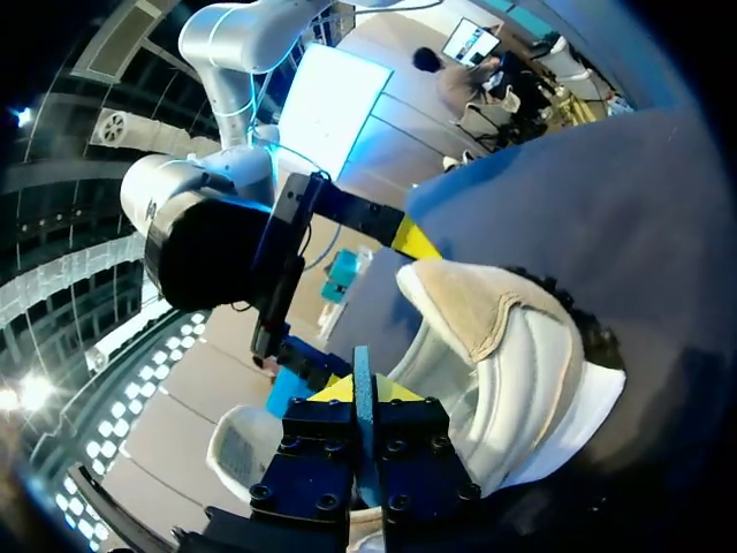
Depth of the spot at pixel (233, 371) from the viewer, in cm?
Approximately 211.3 centimetres.

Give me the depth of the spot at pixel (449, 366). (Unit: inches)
5.0 inches.

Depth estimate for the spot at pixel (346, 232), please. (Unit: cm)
Roughly 227.0 centimetres.

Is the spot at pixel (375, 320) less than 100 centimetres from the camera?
yes

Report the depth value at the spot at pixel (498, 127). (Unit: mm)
About 1378 millimetres.

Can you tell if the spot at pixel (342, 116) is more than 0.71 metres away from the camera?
yes

